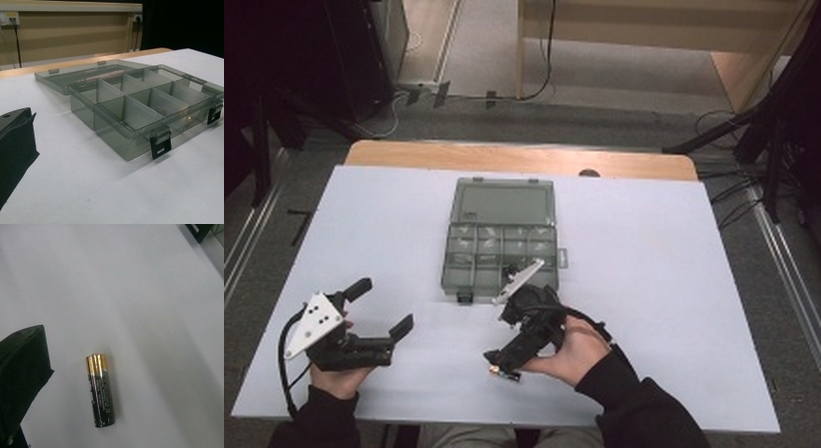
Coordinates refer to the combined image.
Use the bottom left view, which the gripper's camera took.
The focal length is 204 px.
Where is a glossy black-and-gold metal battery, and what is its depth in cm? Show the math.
Position in the image: (100, 390)
Opposite edges: (95, 354), (105, 426)
Size in the image = √((105 - 95)² + (426 - 354)²) = 73 px
True size ≈ 4.9 cm
Distance = focal length · true size / size in the image = 204 · 4.9 / 73 = 13.7 cm
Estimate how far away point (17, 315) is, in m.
0.169
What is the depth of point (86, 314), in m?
0.161
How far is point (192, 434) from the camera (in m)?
0.137
